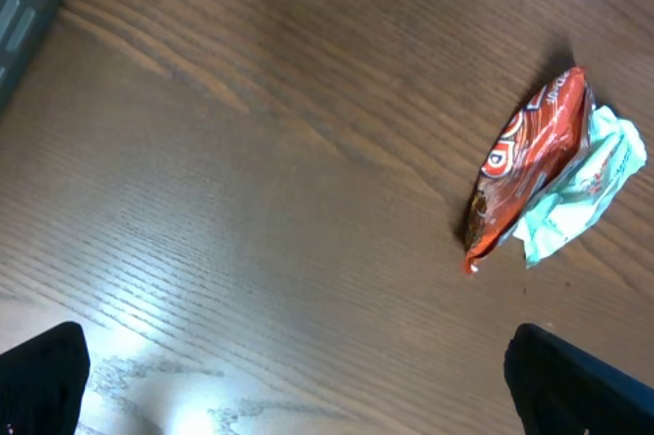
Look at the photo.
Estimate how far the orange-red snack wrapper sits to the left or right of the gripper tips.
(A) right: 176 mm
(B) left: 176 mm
A
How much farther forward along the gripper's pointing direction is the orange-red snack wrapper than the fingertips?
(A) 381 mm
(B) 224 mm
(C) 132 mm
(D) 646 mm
B
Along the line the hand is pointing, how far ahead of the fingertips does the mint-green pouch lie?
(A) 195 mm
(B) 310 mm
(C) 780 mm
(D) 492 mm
A
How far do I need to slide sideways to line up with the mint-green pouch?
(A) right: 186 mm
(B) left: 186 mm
A
